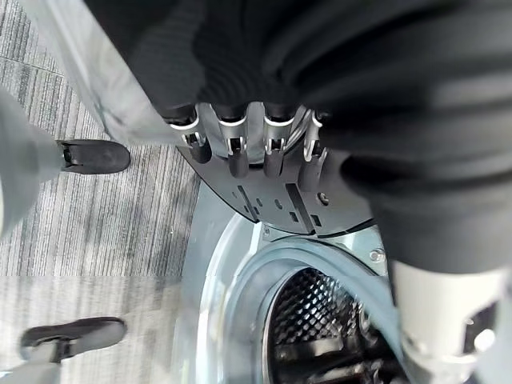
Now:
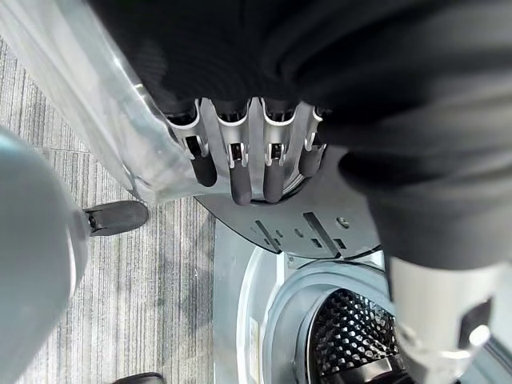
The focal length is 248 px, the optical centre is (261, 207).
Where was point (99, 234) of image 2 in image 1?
[74, 171]
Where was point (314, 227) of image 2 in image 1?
[294, 200]
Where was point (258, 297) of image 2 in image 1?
[229, 262]
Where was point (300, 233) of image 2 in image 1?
[280, 204]
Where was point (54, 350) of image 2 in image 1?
[13, 281]
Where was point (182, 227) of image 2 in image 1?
[165, 181]
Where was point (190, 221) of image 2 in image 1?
[173, 176]
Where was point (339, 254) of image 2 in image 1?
[314, 231]
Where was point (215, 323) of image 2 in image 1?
[184, 281]
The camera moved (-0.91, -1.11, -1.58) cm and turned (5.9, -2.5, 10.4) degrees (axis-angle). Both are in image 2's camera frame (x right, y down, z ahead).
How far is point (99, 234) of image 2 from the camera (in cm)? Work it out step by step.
Match in image 1: (74, 171)
Lens distortion: small
Corrected for the turn = (74, 171) rotated by (-5.9, 2.5, -10.4) degrees = (90, 229)
Disparity in x = 90 - 99 = -9 px, too small to triangulate
Depth by eye ~ 51.2 cm
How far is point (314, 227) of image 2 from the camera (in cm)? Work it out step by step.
Match in image 1: (294, 200)
Lens distortion: small
Corrected for the turn = (294, 200) rotated by (-5.9, 2.5, -10.4) degrees = (306, 219)
Disparity in x = 306 - 314 = -8 px, too small to triangulate
Depth by eye ~ 23.3 cm
